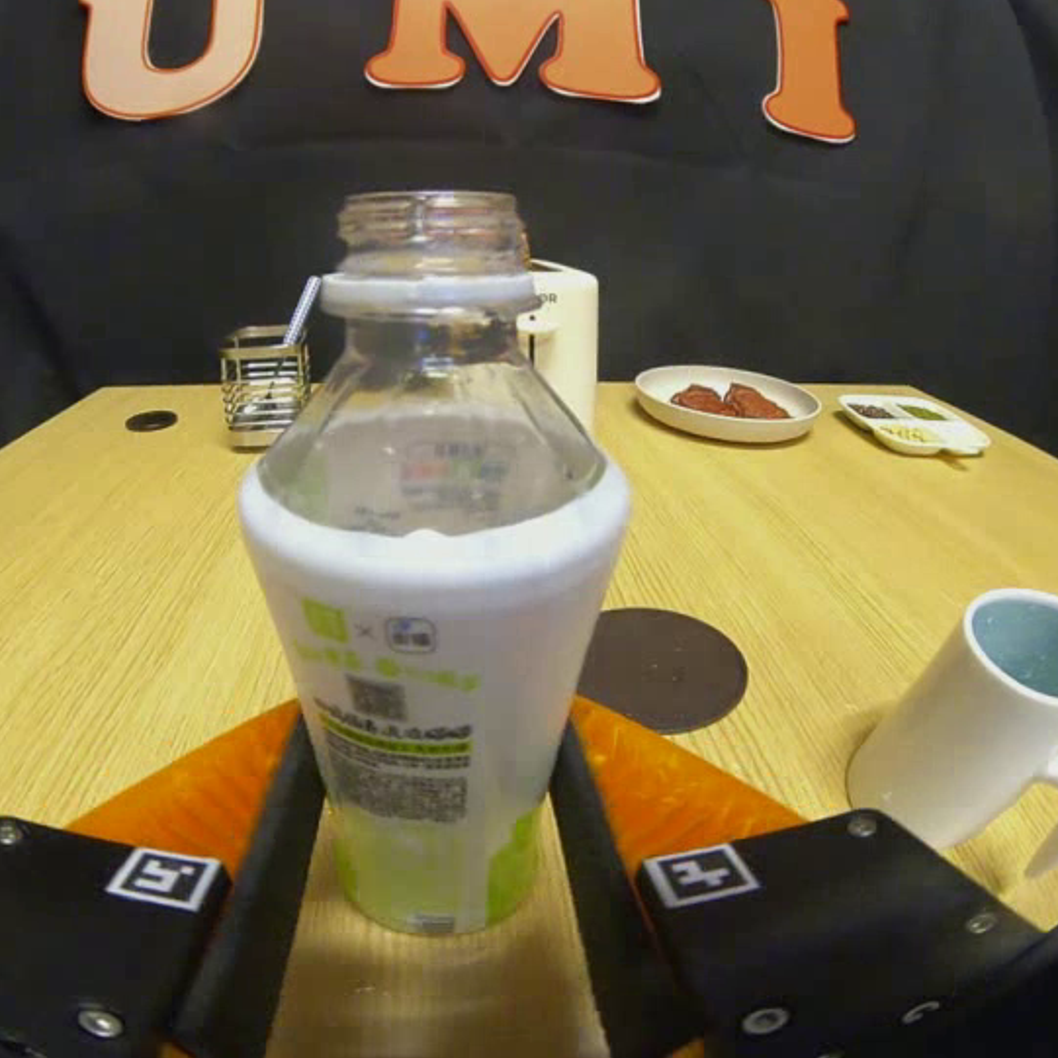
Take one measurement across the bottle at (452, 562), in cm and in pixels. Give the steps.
True span ~ 5.5 cm
Endpoints: (240, 506), (601, 602)
Span in pixels = sqrt((601 - 240)**2 + (602 - 506)**2) = 374 px
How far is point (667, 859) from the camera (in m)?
0.069
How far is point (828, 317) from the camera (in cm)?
76.5
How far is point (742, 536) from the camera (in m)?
0.365
